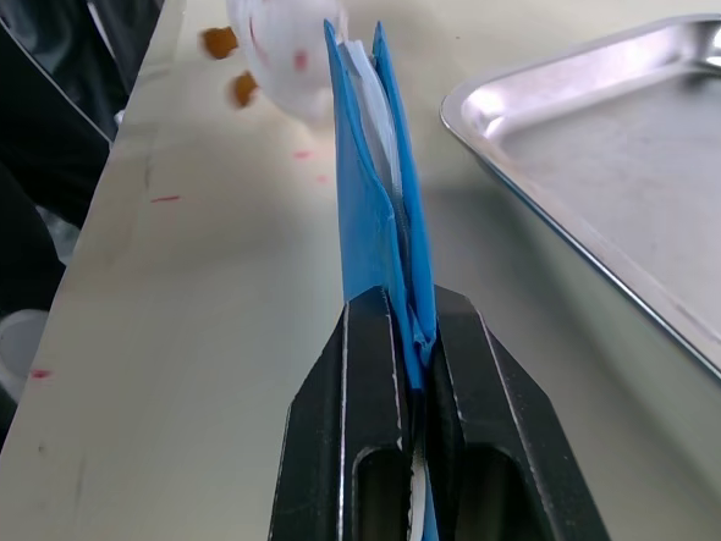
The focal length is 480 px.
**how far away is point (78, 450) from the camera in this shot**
Approx. 0.156 m

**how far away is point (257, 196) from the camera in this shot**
Approx. 0.246 m

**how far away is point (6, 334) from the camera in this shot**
Approx. 0.347 m

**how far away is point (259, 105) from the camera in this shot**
Approx. 0.320 m

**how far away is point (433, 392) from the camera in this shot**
Approx. 0.067 m

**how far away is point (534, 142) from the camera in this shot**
Approx. 0.245 m

